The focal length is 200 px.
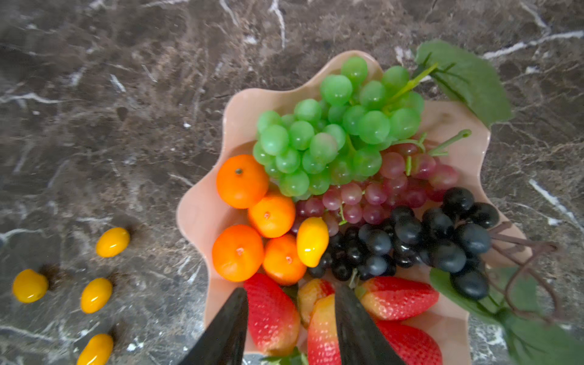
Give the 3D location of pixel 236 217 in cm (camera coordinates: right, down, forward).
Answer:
(-5.3, 3.3, 19.5)

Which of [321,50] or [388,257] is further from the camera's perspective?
[321,50]

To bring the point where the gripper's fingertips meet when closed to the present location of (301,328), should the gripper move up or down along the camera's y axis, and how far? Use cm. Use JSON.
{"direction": "down", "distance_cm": 6.3}

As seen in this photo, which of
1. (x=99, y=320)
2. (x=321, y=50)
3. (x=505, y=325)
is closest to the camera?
(x=505, y=325)

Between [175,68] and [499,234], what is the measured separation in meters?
0.33

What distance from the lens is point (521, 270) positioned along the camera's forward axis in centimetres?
11.3

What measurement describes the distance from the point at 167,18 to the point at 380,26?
24.8 centimetres

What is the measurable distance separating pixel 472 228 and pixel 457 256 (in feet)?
0.07

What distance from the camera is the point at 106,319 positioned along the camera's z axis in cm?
24.4

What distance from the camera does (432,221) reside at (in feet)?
0.45

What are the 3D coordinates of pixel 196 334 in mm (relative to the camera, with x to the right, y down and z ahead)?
(-109, 164, 232)

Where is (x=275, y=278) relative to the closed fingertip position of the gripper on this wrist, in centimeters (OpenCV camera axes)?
(-1.3, 2.9, 8.4)

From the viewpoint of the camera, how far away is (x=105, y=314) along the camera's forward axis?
245mm

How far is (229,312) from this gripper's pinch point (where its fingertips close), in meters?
0.03

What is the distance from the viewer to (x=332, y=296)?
0.16 m

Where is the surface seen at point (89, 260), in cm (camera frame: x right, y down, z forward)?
(-24.6, 9.2, 24.8)

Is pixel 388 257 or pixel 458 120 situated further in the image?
pixel 388 257

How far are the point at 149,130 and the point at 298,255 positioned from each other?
0.22 metres

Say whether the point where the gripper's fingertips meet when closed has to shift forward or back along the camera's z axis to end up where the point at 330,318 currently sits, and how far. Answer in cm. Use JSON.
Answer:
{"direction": "forward", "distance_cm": 4.9}

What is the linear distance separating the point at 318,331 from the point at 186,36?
313 millimetres

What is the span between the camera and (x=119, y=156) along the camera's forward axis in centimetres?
24.8

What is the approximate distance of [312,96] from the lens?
0.17 meters

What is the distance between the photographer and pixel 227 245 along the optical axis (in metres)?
0.16

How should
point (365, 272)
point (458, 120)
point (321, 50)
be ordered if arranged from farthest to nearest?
point (321, 50) > point (365, 272) > point (458, 120)

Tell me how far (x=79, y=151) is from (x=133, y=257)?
142 mm

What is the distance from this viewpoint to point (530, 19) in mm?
204

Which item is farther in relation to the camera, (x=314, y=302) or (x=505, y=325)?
(x=314, y=302)
